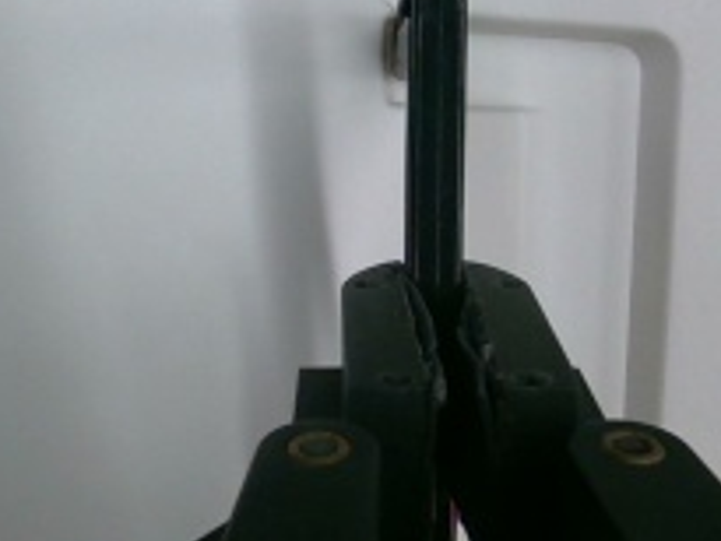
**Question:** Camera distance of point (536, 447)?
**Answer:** It's 7.8 cm away.

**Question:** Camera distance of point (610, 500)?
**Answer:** It's 6.5 cm away.

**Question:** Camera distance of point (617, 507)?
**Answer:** It's 6.4 cm away.

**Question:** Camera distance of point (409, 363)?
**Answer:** It's 8.4 cm away.

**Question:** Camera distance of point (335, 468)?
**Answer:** It's 7.0 cm away.

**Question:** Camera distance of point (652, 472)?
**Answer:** It's 6.9 cm away.

